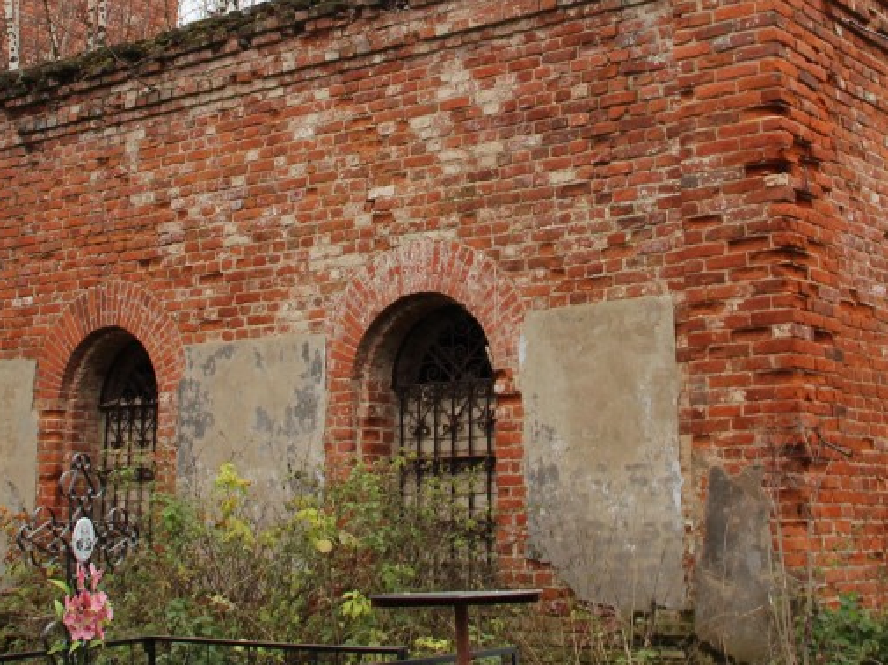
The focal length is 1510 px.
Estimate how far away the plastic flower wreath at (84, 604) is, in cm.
646.5
